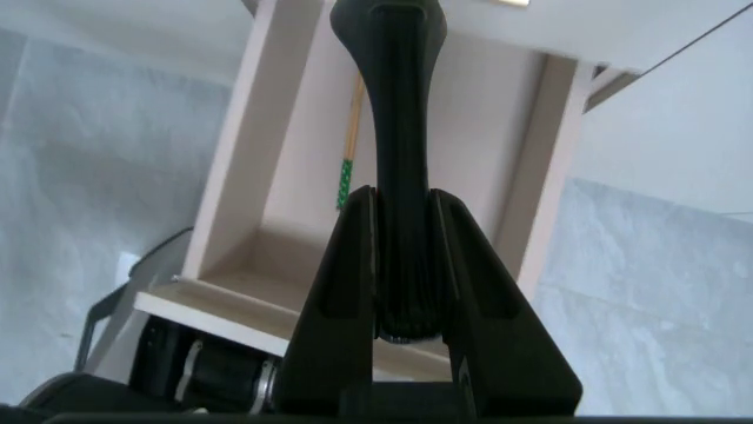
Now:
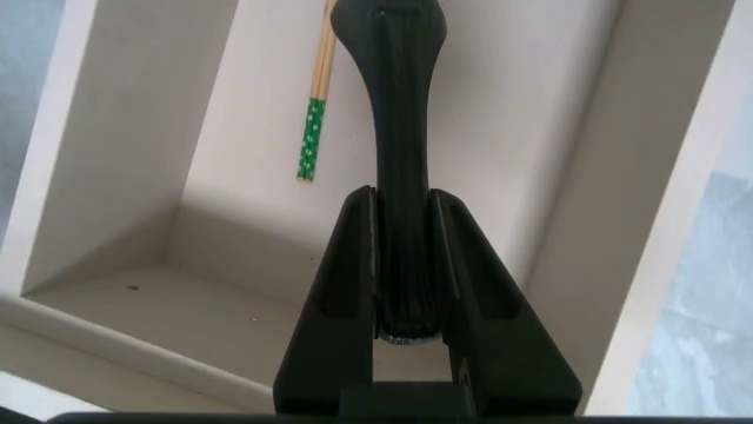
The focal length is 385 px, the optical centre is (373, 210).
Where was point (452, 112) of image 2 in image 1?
[433, 164]
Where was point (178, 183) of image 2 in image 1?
[259, 214]
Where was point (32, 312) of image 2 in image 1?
[203, 288]
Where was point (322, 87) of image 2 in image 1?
[351, 151]
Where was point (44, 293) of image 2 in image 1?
[206, 279]
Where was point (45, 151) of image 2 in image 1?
[212, 200]
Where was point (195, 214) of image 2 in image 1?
[270, 235]
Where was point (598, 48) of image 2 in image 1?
[521, 123]
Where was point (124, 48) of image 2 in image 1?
[246, 142]
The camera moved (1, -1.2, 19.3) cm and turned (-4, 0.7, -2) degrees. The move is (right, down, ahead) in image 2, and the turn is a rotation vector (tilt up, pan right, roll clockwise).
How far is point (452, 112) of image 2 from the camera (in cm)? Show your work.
In image 1: (433, 164)
Lens distortion: small
Corrected for the turn = (433, 164) rotated by (4, -0.7, 2) degrees = (431, 139)
Parallax in y = 139 - 112 = 27 px
Pixels from centre = 139 - 210 = -71 px
Depth = (focal length · move down - pixels from centre · move ahead) / parallax = (385 · (-1.2) - (-71) · 19.3) / 27 = (-462 - (-1370.3)) / 27 = 908.3 / 27 = 33.6 cm
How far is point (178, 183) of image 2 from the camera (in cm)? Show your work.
In image 1: (259, 214)
Lens distortion: small
Corrected for the turn = (259, 214) rotated by (4, -0.7, 2) degrees = (254, 183)
Parallax in x = 254 - 178 = 76 px
Pixels from centre = 254 - 373 = -119 px
Depth = (focal length · move right - pixels from centre · move ahead) / parallax = (385 · 1 - (-119) · 19.3) / 76 = (385 - (-2296.7)) / 76 = 2681.7 / 76 = 35.3 cm
